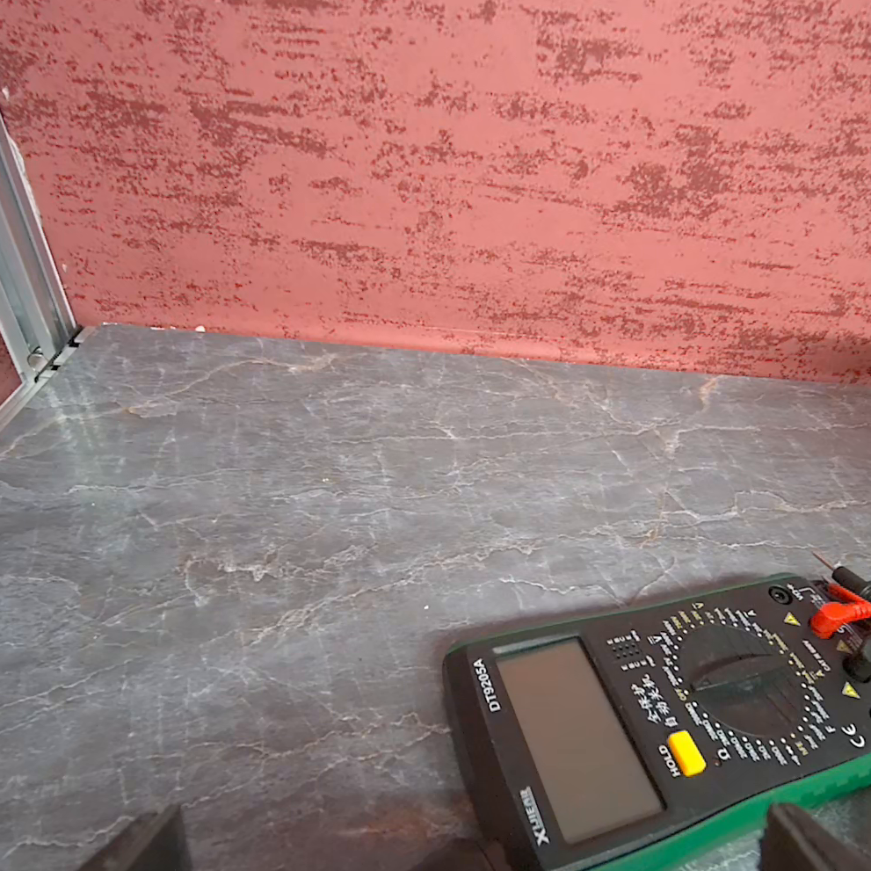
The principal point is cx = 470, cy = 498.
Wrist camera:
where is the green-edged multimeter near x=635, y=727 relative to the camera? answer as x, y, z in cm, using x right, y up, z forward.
(5.6, -7.2, 20.1)

